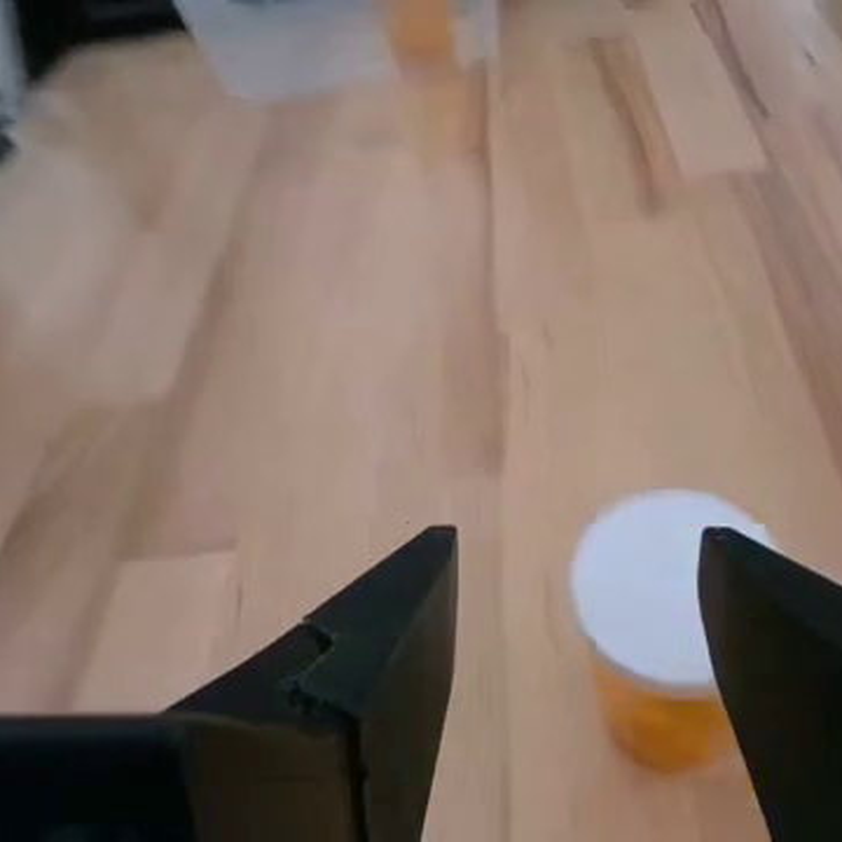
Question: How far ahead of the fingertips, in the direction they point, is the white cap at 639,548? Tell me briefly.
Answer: Approximately 5.1 centimeters.

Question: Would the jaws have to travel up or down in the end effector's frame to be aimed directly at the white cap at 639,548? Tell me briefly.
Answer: The gripper should go down.

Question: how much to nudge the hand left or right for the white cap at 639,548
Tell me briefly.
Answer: For the white cap at 639,548: 1.6 centimeters to the right.

